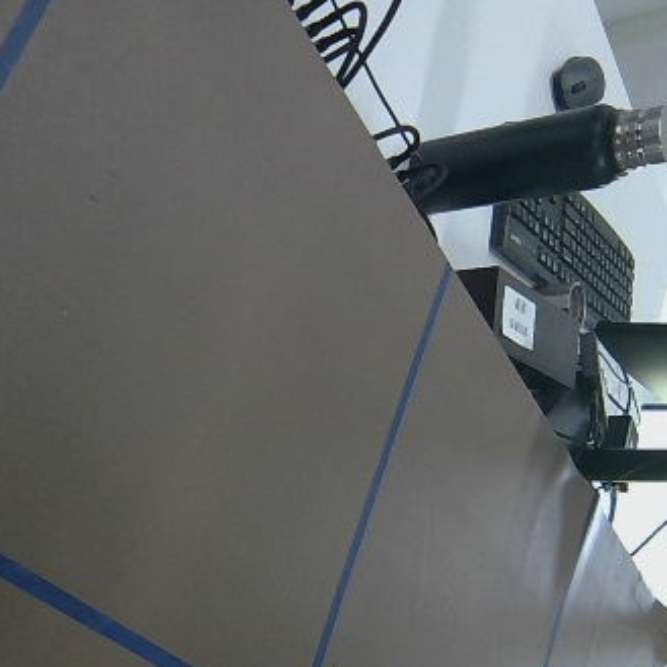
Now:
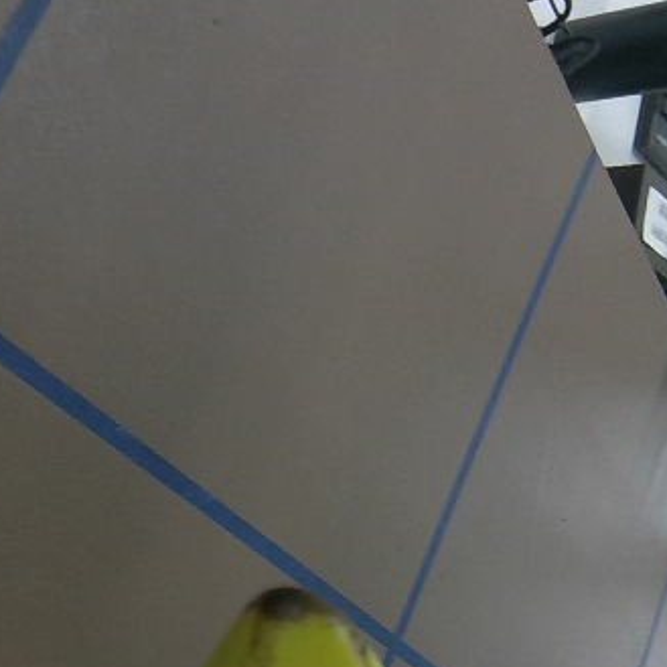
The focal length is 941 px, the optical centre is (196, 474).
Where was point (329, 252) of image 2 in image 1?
[208, 385]
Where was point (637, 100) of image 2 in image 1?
[488, 208]
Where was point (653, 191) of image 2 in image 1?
[508, 289]
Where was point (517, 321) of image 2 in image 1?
[388, 424]
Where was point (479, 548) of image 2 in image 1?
[368, 636]
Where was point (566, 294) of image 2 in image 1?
[432, 395]
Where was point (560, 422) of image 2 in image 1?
[435, 511]
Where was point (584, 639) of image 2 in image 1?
out of view
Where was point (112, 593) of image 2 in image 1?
out of view
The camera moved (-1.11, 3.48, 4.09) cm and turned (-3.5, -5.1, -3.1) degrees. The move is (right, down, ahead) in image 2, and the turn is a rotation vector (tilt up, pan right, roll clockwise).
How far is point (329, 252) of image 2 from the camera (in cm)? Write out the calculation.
Match in image 1: (208, 385)
Lens distortion: small
With the camera's turn undone = (208, 385) rotated by (3.5, 5.1, 3.1) degrees = (299, 329)
Disparity in y = 329 - 252 = 77 px
Pixels from centre = 329 - 474 = -145 px
Depth = (focal length · move down - pixels from centre · move ahead) / disparity = (941 · 3.48 - (-145) · 4.09) / 77 = (3274.68 - (-593.05)) / 77 = 3867.73 / 77 = 50.2 cm
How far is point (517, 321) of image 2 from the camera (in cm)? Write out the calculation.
Match in image 1: (388, 424)
Lens distortion: small
With the camera's turn undone = (388, 424) rotated by (3.5, 5.1, 3.1) degrees = (482, 377)
Disparity in y = 377 - 321 = 56 px
Pixels from centre = 377 - 474 = -97 px
Depth = (focal length · move down - pixels from centre · move ahead) / disparity = (941 · 3.48 - (-97) · 4.09) / 56 = (3274.68 - (-396.73)) / 56 = 3671.41 / 56 = 65.6 cm
